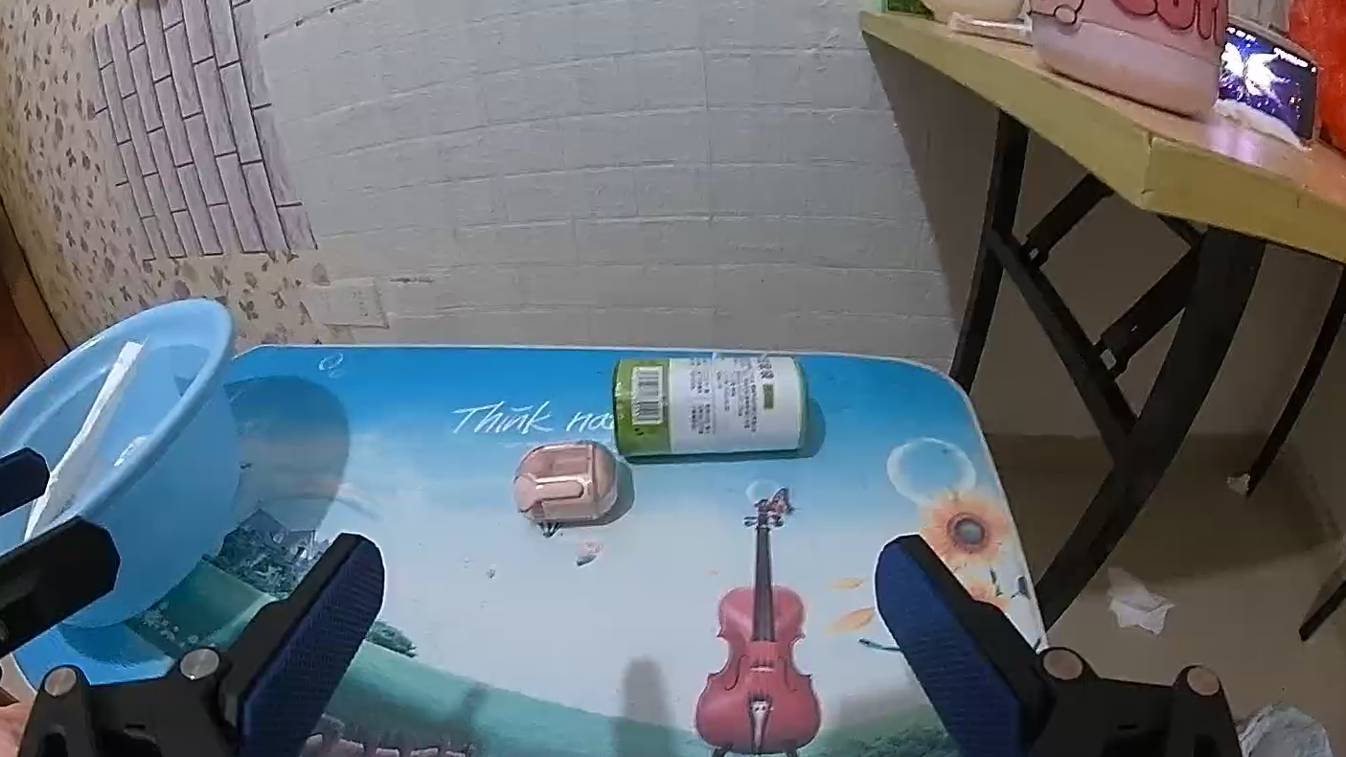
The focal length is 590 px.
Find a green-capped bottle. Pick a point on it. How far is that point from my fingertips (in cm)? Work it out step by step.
Where the fingertips would meet: at (635, 526), depth ~ 12.9 cm
Green-capped bottle: at (715, 416), depth ~ 27.3 cm
Forward = object depth - fingertip depth = 27.3 - 12.9 = 14.4 cm
Right of the fingertips ~ 3.8 cm
Down from the fingertips ~ -1.3 cm
Total distance = sqrt(forward**2 + right**2 + down**2) = sqrt(14.4**2 + 3.8**2 + (-1.3)**2) = 14.9 cm
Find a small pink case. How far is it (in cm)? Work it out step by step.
Pixel: (565, 480)
Edge pixels: (514, 488), (616, 479)
Size in pixels = sqrt((616 - 514)**2 + (488 - 479)**2) = 102 px
True size ~ 4.7 cm
Depth = focal length * true size / size in pixels = 590 * 4.7 / 102 = 27.2 cm
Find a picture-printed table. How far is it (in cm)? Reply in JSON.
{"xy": [629, 716], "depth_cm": 18.8}
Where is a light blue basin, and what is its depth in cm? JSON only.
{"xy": [175, 416], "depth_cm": 20.5}
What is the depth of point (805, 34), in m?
0.603
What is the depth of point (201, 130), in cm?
82.9
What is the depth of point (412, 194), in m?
0.847
